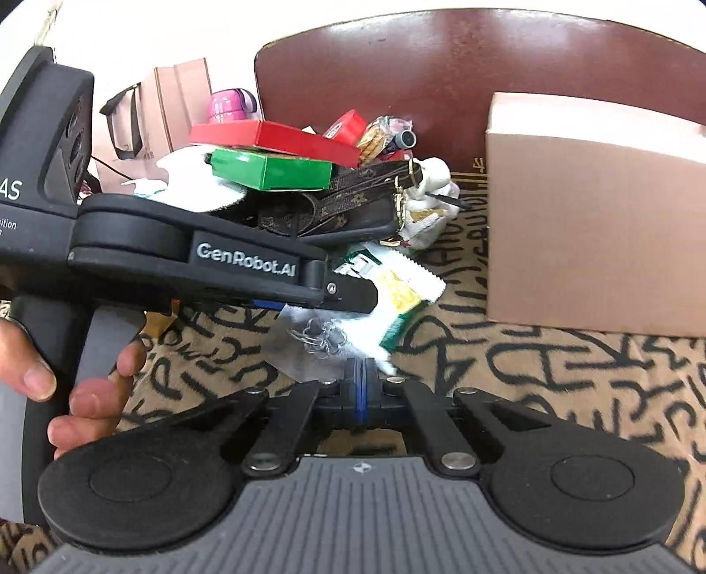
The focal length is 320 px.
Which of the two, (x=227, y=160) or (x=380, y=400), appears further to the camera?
(x=227, y=160)

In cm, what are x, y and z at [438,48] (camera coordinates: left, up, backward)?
(-9.4, 29.0, -32.2)

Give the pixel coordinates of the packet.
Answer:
[397,291]

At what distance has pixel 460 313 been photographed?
0.676 ft

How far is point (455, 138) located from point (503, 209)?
0.276 meters

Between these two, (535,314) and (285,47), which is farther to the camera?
(285,47)

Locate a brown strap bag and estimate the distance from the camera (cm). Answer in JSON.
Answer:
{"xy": [343, 202], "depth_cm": 21.8}

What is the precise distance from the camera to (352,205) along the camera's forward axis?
21.8 cm

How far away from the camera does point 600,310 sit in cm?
16.1

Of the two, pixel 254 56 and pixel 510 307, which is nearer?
pixel 510 307

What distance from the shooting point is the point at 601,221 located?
0.431 ft

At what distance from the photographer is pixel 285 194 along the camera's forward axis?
0.222m

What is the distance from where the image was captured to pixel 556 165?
12.7 cm

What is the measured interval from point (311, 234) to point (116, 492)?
0.618ft

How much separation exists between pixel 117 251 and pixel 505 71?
1.366 feet

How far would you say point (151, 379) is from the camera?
0.186m

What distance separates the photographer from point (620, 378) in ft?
0.449

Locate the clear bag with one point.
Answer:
(317,340)

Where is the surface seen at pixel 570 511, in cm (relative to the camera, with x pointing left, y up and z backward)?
(-3.4, -3.7, -3.6)

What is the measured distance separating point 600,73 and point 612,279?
12.06 inches
